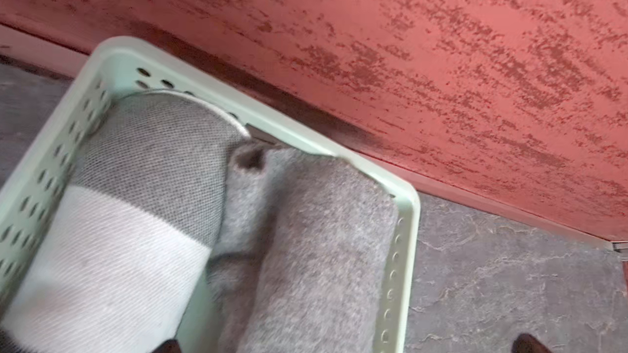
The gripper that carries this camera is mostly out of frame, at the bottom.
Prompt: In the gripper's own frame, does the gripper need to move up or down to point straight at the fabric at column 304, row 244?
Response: down

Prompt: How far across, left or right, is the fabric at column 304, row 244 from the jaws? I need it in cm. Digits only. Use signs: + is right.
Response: -2.8

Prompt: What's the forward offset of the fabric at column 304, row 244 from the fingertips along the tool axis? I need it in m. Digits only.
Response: 0.107

